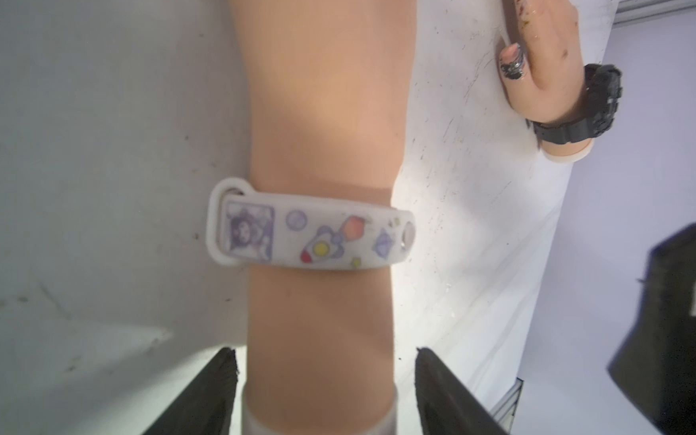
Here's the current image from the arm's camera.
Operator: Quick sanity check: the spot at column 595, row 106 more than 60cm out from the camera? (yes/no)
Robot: No.
